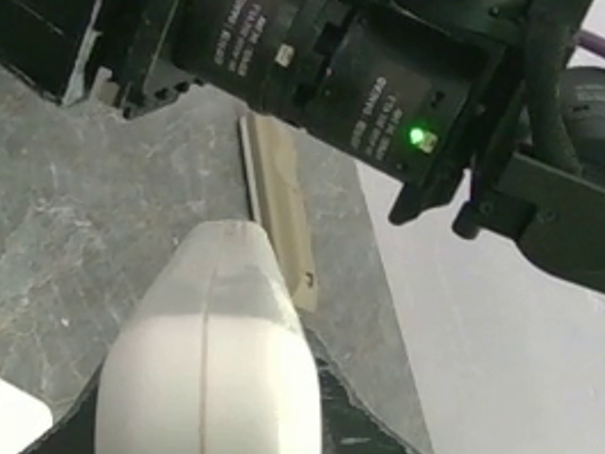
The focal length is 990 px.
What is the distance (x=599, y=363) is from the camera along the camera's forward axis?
0.818m

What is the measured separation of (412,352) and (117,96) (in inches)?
21.90

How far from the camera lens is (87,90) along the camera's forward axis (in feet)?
1.192

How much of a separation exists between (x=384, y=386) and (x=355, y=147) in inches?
17.51

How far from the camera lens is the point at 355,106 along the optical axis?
1.123ft

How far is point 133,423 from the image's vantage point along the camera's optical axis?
78 mm

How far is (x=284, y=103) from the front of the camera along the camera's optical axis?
0.350m

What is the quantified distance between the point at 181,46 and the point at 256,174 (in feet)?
0.898

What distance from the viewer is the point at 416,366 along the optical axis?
86.5 centimetres

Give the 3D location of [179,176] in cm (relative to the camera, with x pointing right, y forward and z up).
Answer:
(-6.9, 54.3, 2.8)

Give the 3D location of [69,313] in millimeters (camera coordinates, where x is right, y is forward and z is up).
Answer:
(-100, 415, -37)

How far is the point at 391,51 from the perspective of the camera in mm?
338

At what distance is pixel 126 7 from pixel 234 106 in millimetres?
294

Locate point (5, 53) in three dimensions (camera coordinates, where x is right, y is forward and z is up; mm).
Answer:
(-113, 368, 66)

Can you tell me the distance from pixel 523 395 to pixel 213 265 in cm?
76.4

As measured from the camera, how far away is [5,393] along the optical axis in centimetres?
36.2

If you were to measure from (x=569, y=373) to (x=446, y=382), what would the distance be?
102mm

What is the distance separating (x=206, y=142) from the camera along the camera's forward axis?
589 mm
